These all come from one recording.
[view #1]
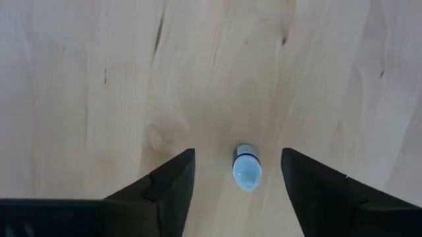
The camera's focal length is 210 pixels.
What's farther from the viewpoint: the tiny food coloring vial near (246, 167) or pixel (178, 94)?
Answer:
Pixel (178, 94)
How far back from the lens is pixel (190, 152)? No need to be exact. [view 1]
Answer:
10 centimeters
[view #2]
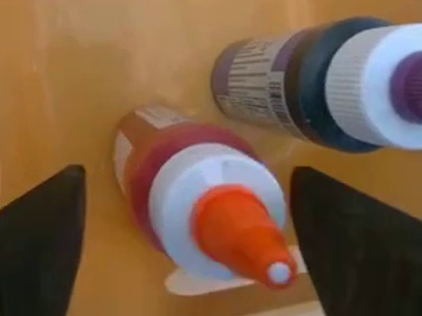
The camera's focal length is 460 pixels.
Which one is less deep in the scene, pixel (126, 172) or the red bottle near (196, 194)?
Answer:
The red bottle near (196, 194)
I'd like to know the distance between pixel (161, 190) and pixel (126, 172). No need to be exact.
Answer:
3 centimeters
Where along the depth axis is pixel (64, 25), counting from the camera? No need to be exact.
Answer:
17 centimeters
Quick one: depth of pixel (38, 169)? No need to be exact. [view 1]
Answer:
18 centimeters
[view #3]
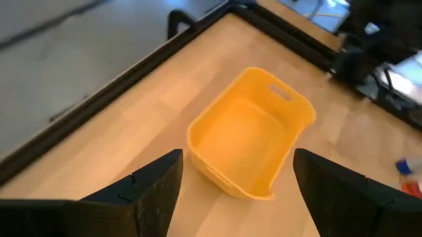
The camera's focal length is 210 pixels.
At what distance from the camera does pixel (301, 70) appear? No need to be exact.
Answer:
53 centimeters
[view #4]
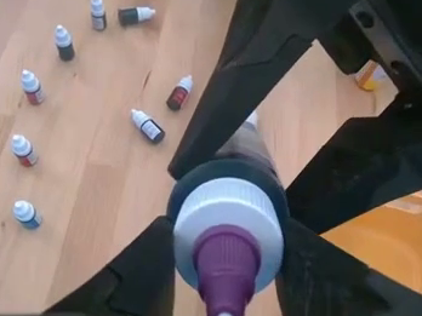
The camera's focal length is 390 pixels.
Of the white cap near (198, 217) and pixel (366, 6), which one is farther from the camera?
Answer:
Pixel (366, 6)
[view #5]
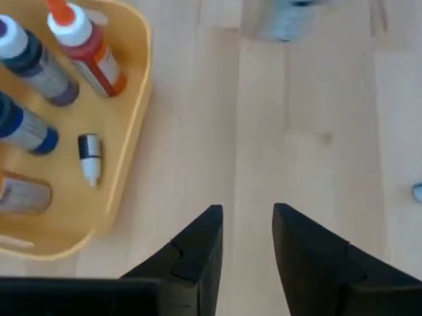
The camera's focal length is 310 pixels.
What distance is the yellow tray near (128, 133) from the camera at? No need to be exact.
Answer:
25 centimeters
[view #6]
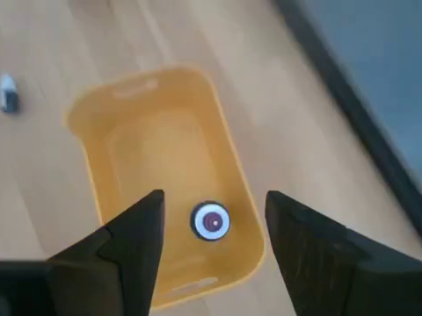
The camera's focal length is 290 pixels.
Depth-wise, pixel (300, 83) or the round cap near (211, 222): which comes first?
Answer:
The round cap near (211, 222)
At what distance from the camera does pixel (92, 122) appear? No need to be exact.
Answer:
29 centimeters
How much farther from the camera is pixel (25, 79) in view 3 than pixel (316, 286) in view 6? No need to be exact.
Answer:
121 centimeters
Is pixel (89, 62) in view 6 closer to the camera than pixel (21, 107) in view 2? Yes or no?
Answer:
No
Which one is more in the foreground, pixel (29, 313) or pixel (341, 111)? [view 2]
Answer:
Pixel (29, 313)
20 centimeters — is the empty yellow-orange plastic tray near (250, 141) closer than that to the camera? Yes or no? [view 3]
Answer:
No
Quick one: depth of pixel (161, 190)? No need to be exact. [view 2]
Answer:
9 centimeters
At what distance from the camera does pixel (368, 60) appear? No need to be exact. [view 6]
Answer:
37 centimeters
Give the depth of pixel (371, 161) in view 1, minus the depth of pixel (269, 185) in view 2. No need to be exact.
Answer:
6 centimeters
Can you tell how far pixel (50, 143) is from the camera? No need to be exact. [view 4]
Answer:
43 centimeters
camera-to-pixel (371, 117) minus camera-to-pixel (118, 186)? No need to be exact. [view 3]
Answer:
43 centimeters
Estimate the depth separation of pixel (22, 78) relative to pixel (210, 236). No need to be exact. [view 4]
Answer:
33 centimeters
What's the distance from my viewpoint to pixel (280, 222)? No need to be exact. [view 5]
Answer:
9 centimeters
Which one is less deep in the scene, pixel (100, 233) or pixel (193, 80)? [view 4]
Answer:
Pixel (100, 233)
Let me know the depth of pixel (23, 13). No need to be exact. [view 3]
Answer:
152 centimeters
